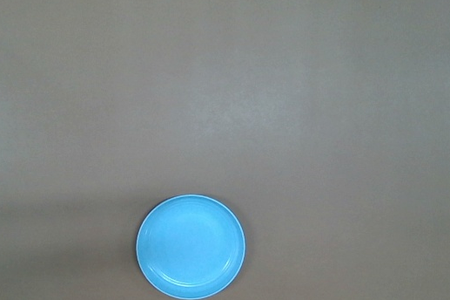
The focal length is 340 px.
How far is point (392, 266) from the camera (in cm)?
65.3
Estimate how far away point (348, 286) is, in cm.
65.6
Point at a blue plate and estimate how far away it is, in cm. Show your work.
Location: (191, 237)
Opposite edges: (137, 246), (245, 246)
Size in the image = 245 - 137 = 108 px
Physical size ~ 19.5 cm
Distance from the camera = focal length * physical size / size in the image = 340 * 19.5 / 108 = 61.4 cm
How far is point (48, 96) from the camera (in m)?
0.579
